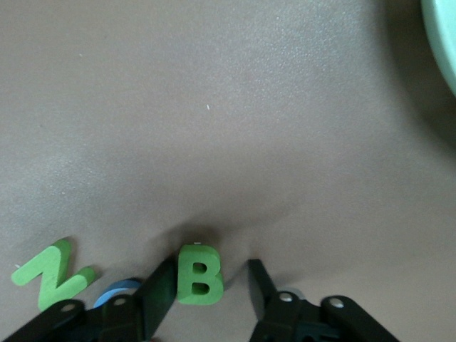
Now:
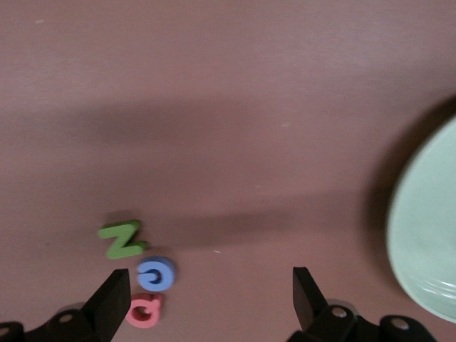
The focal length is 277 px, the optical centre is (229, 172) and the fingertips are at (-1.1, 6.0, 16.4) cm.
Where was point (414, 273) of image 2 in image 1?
out of view
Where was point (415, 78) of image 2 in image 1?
out of view
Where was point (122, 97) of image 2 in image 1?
out of view
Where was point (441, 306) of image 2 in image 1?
out of view
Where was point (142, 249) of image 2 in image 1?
[87, 279]
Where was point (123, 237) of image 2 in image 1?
[51, 270]
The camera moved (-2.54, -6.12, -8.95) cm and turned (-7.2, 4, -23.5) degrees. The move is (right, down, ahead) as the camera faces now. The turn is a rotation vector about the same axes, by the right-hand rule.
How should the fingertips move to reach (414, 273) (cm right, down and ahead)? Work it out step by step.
Same point in image 1: out of view, so can't triangulate
Estimated depth ≈ 22.7 cm
Right of the camera ≈ 15.4 cm
Down from the camera ≈ 8.5 cm
Offset = (right, down, depth) - fingertips = (15.4, 8.5, 22.7) - (-1.1, 6.0, 16.4) = (16.5, 2.5, 6.3) cm
Between the fingers? no
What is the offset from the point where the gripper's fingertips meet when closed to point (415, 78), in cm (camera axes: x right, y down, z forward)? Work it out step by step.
Same point in image 1: out of view, so can't triangulate
Estimated depth ≈ 19.6 cm
Right of the camera ≈ 13.4 cm
Down from the camera ≈ -6.8 cm
Offset = (right, down, depth) - fingertips = (13.4, -6.8, 19.6) - (-1.1, 6.0, 16.4) = (14.5, -12.8, 3.2) cm
Between the fingers? no
